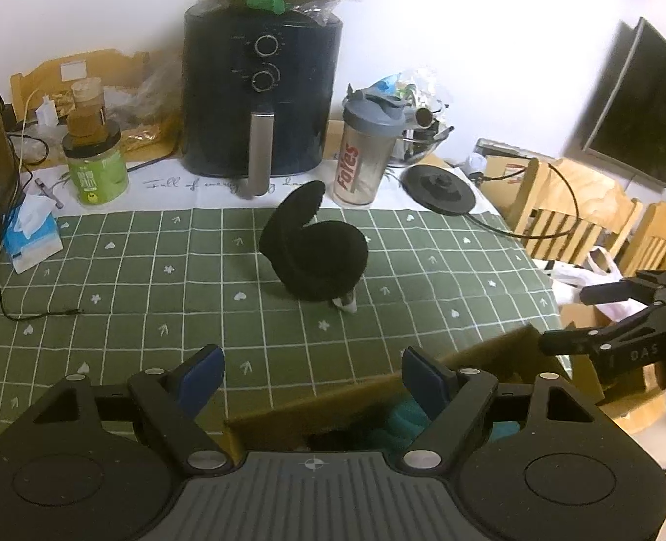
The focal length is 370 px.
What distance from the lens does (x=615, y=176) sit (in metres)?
1.176

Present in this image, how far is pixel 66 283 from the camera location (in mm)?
390

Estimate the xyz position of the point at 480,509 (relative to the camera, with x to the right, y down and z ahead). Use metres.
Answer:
(0.024, 0.038, 0.046)

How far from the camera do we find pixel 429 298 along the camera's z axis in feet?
1.629

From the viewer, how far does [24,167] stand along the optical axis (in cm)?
51.0

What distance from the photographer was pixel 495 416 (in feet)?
0.300

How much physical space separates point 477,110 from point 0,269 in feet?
3.880

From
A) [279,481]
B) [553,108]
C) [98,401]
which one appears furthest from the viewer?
[553,108]

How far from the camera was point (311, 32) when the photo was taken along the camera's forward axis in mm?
427

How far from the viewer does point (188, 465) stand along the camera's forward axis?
0.184 ft

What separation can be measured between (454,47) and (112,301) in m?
0.947

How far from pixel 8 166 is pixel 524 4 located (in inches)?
48.41

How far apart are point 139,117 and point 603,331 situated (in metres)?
0.797

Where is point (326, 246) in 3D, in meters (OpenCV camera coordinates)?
(-0.008, -0.032, 0.486)

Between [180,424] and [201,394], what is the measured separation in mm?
45

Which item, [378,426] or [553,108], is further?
[553,108]

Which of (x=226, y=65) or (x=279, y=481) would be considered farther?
(x=226, y=65)

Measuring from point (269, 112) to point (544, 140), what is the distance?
1.032 meters

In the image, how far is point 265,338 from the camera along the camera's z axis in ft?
1.344

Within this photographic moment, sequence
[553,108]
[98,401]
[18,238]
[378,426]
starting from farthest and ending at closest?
[553,108], [18,238], [378,426], [98,401]

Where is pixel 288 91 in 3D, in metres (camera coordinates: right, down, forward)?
(-0.062, -0.262, 0.485)

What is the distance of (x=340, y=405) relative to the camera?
0.221 meters

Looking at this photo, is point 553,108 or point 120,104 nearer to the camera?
point 120,104
